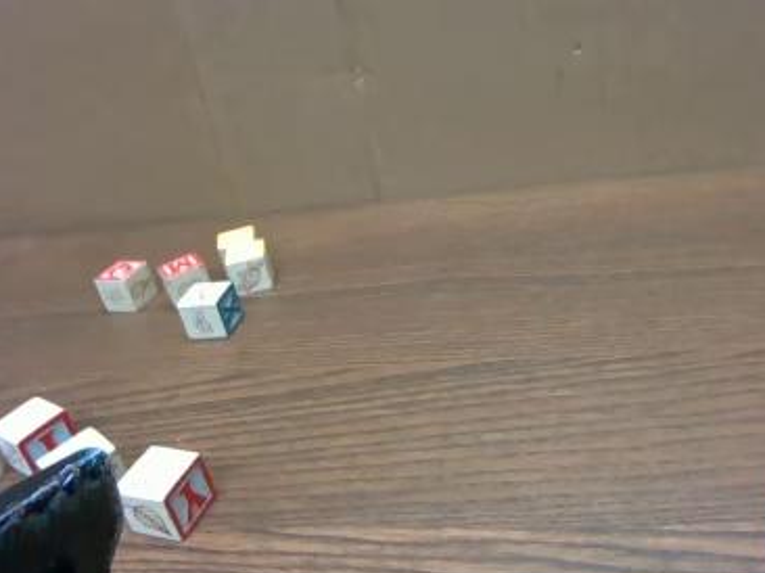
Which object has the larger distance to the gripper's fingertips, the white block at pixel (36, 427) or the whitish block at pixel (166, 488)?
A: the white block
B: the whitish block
A
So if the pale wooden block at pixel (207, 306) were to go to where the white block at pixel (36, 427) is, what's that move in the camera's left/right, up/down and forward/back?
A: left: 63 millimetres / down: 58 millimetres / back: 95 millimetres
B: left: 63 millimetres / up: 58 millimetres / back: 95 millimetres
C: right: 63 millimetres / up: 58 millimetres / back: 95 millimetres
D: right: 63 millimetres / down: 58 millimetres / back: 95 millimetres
A
